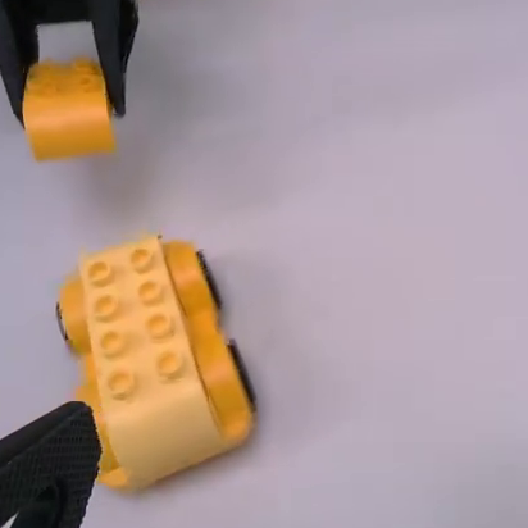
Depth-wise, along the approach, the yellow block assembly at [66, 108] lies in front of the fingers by 5 inches.
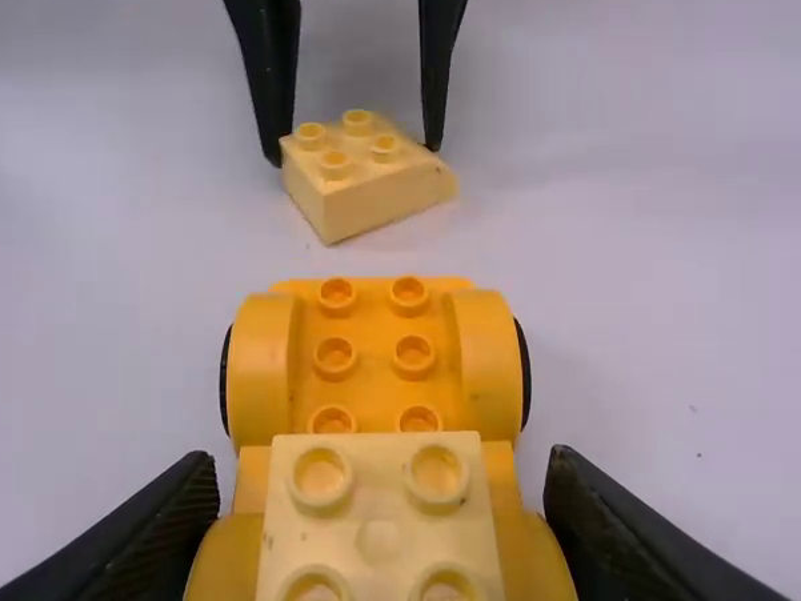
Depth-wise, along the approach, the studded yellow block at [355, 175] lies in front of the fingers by 3 inches.
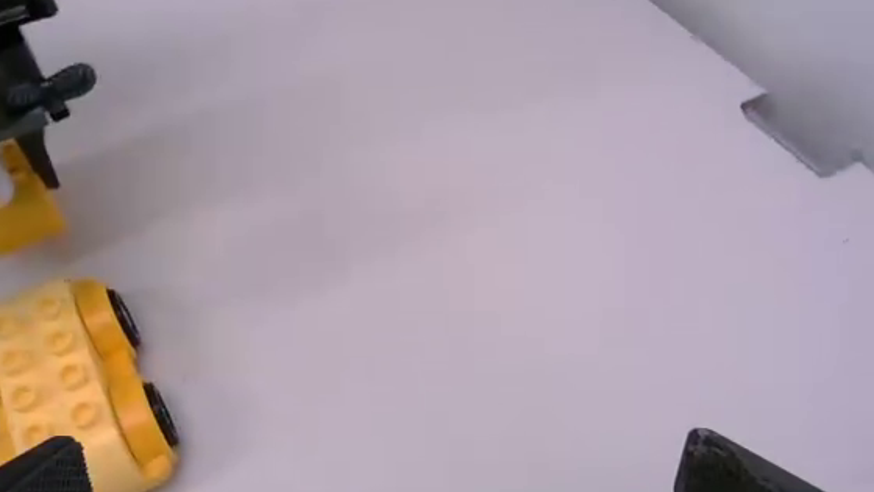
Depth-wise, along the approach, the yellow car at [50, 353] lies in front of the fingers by 4 inches.
